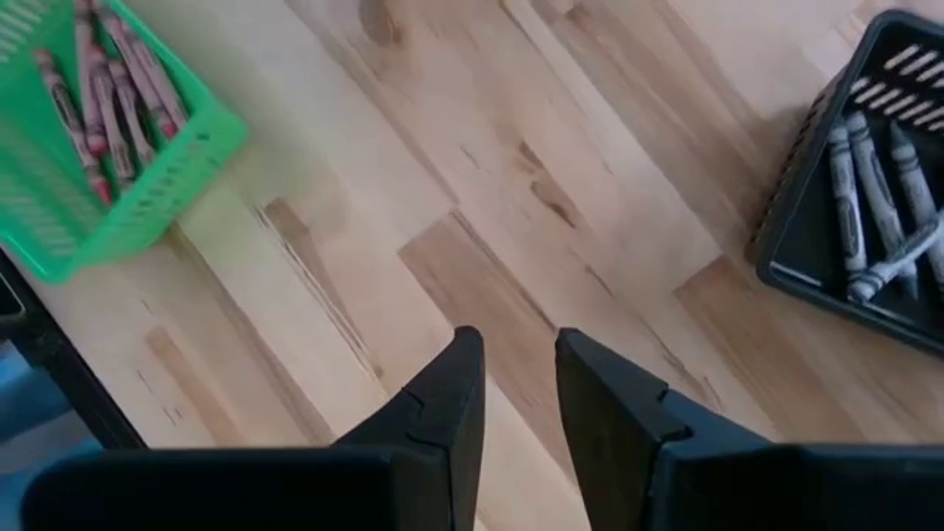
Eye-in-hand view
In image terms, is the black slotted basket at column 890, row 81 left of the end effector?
no
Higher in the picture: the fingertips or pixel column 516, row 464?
the fingertips
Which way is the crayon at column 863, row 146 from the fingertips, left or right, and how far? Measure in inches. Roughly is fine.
right: 7 in
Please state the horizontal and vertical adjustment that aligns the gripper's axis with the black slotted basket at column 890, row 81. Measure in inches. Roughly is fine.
right: 6 in / up: 2 in
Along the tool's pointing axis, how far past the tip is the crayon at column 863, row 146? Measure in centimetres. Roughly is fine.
13 cm
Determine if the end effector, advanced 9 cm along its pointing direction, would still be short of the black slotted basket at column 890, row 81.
yes
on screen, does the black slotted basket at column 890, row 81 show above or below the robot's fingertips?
above
